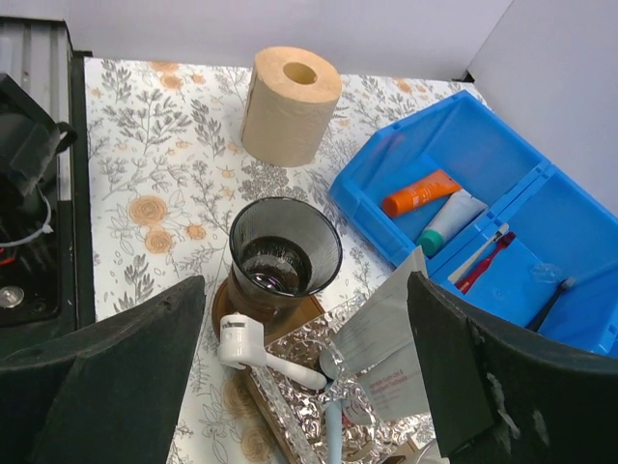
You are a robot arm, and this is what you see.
Question: Looking at this photo, is the spot at (294,65) or the spot at (181,85) farther from where the picture was taken?
Answer: Looking at the spot at (294,65) and the spot at (181,85), the one further back is the spot at (181,85).

Question: Of the toothpaste located at (387,338) and the spot at (55,354), which is a longer way from the camera?
Answer: Depth comparison of the toothpaste located at (387,338) and the spot at (55,354): the farther is the toothpaste located at (387,338).

Question: Given 0.1 metres, is the toothbrush located at (333,424) nearer the camera than that? (Y/N)
Answer: N

Question: hey which is further back, the spot at (275,293) or the spot at (422,304)
Answer: Between the spot at (275,293) and the spot at (422,304), the one lying at greater depth is the spot at (275,293).

